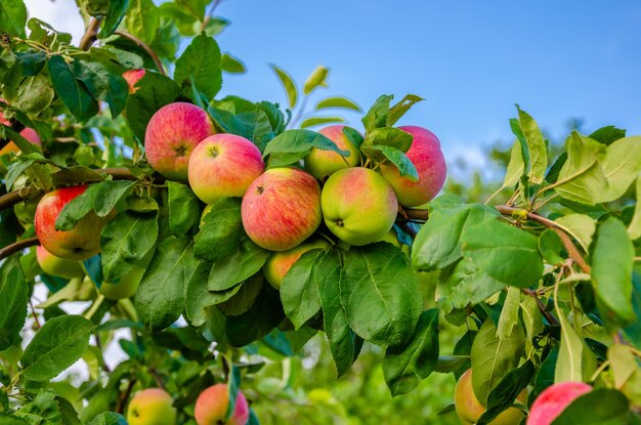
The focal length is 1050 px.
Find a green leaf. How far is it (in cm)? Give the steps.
Location: (336, 313)
Endpoints: (326, 251), (346, 371)
Size in the image = sqrt((346 - 326)**2 + (371 - 251)**2) = 122 px
Real size ~ 9.7 cm
Distance from the camera = focal length * real size / size in the image = 1050 * 9.7 / 122 = 83.5 cm
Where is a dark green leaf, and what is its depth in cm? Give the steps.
Location: (380, 294)
Endpoints: (368, 245), (393, 344)
Size in the image = sqrt((393 - 368)**2 + (344 - 245)**2) = 102 px
Real size ~ 8.1 cm
Distance from the camera = focal length * real size / size in the image = 1050 * 8.1 / 102 = 83.4 cm
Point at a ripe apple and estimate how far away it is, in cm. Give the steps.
Location: (282, 208)
Endpoints: (255, 243), (307, 174)
Size in the image = sqrt((307 - 255)**2 + (243 - 174)**2) = 86 px
Real size ~ 7.1 cm
Distance from the camera = focal length * real size / size in the image = 1050 * 7.1 / 86 = 86.7 cm
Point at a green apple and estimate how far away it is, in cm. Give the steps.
Location: (358, 206)
Endpoints: (334, 173), (382, 237)
Size in the image = sqrt((382 - 334)**2 + (237 - 173)**2) = 80 px
Real size ~ 6.4 cm
Distance from the camera = focal length * real size / size in the image = 1050 * 6.4 / 80 = 84.0 cm
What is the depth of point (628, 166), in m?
0.757
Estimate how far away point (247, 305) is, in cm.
92.6
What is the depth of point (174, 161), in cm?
94.7
